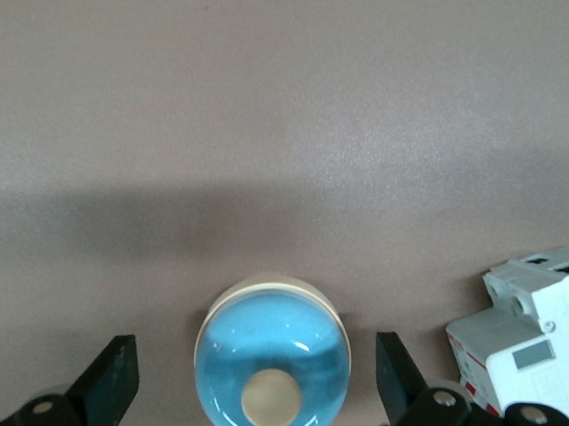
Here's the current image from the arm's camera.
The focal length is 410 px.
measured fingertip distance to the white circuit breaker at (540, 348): 0.10m
